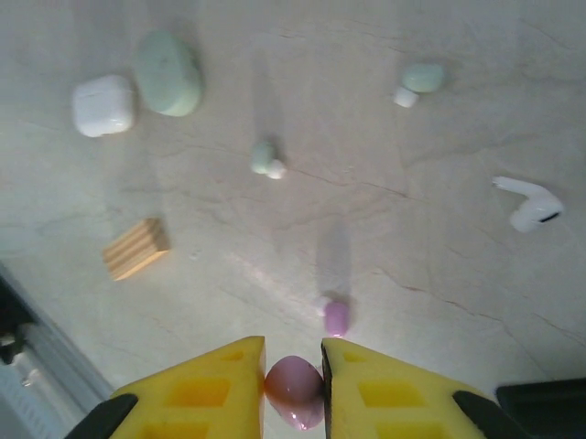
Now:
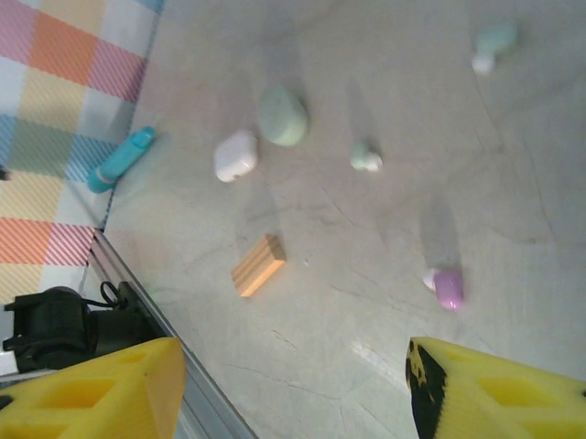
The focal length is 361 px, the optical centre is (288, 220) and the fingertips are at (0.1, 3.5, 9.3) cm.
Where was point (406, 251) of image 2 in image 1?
[300, 271]
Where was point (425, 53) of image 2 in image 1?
[348, 57]
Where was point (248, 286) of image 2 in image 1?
[124, 272]
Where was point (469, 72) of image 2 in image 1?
[389, 102]
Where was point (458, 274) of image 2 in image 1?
[346, 306]
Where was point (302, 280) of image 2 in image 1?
[188, 274]
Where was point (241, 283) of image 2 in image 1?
[115, 266]
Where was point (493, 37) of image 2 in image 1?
[421, 76]
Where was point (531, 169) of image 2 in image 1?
[426, 223]
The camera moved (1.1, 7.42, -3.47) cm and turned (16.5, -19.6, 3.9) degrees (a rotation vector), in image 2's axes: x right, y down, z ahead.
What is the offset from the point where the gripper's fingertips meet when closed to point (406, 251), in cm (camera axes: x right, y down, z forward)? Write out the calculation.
In image 1: (300, 271)
Lens distortion: small
Corrected for the turn = (300, 271) rotated by (-16.5, 19.6, -3.9) degrees = (447, 389)
Parallax in y = 389 − 251 = 138 px
Pixels from centre = 389 − 220 = 169 px
Depth = (focal length × move down − pixels from centre × move ahead) ÷ parallax = (361 × 7.42 − 169 × (-3.47)) ÷ 138 = (2678.62 − (-586.43)) ÷ 138 = 3265.05 ÷ 138 = 23.7 cm
Right of the camera = (x − centre x) × depth ÷ focal length = (406 − 288) × 23.7 ÷ 361 = 7.7 cm
Down from the camera = (y − centre y) × depth ÷ focal length = (251 − 220) × 23.7 ÷ 361 = 2.0 cm
From the fingertips = (right, down, depth) − fingertips = (7.7, 2.0, 23.7) − (0.1, 3.5, 9.3) = (7.6, -1.5, 14.4) cm
Between the fingers? no
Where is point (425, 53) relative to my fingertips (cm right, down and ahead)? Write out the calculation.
In image 1: (348, 57)
Lens distortion: small
Corrected for the turn = (348, 57) rotated by (-16.5, 19.6, -3.9) degrees = (468, 152)
Parallax in y = 152 − 53 = 99 px
Pixels from centre = 152 − 220 = -68 px
Depth = (focal length × move down − pixels from centre × move ahead) ÷ parallax = (361 × 7.42 − (-68) × (-3.47)) ÷ 99 = (2678.62 − 235.96) ÷ 99 = 2442.66 ÷ 99 = 24.7 cm
Right of the camera = (x − centre x) × depth ÷ focal length = (425 − 288) × 24.7 ÷ 361 = 9.4 cm
Down from the camera = (y − centre y) × depth ÷ focal length = (53 − 220) × 24.7 ÷ 361 = -11.4 cm
From the fingertips = (right, down, depth) − fingertips = (9.4, -11.4, 24.7) − (0.1, 3.5, 9.3) = (9.3, -14.9, 15.4) cm
Between the fingers? no
